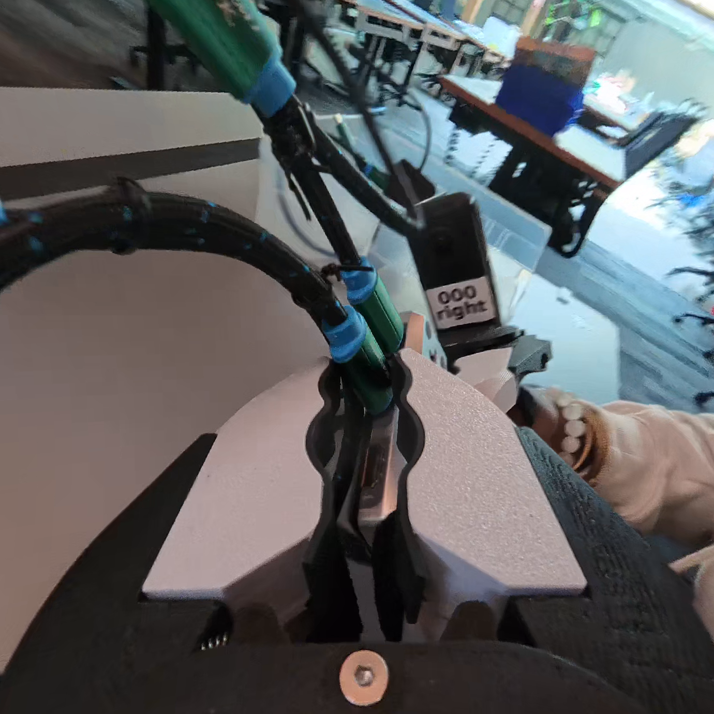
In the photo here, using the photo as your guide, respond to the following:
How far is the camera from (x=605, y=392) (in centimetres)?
49.4

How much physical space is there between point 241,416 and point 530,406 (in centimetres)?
19.6

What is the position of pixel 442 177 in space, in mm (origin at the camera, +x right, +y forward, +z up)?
(111, 557, 225)

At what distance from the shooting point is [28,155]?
1.349ft

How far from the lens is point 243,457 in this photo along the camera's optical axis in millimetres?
86

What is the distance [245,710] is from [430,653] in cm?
2.2

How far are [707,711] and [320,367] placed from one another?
0.10m

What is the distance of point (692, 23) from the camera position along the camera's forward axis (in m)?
4.79

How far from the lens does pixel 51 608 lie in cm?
5.9

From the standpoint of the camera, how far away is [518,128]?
5.149 ft

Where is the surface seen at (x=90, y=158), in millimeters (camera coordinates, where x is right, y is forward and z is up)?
(-268, 449, 196)

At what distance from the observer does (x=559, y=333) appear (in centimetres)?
56.7

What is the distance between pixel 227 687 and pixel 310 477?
3.8cm

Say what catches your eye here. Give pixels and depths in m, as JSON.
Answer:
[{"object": "free green connector", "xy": [210, 13], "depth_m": 0.096}, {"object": "switch", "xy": [373, 477], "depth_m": 0.119}, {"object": "green plug", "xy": [368, 378], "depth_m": 0.128}]

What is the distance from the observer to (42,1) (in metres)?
2.92
